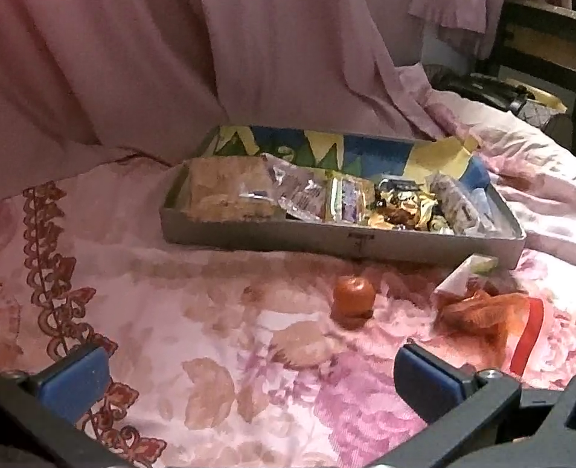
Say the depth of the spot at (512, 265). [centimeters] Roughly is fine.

Approx. 40 cm

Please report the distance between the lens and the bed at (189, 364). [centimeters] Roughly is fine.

Approx. 29 cm

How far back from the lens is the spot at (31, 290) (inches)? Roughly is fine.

Approx. 13 in

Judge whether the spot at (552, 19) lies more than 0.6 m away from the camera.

Yes

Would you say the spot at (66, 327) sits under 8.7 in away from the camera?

No

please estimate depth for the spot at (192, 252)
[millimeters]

Approx. 378 mm

